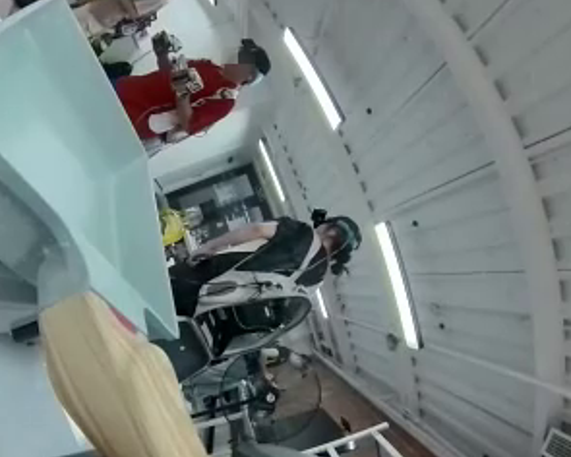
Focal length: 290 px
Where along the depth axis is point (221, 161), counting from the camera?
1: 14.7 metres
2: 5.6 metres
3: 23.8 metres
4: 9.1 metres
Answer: 2: 5.6 metres
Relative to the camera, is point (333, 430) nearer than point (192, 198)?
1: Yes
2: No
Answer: 1: Yes
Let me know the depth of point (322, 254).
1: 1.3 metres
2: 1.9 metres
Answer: 1: 1.3 metres
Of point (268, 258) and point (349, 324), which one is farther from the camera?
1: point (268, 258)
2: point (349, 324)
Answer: 2: point (349, 324)
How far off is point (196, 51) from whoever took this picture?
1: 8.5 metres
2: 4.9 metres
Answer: 2: 4.9 metres
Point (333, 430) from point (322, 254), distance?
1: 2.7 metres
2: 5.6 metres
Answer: 1: 2.7 metres
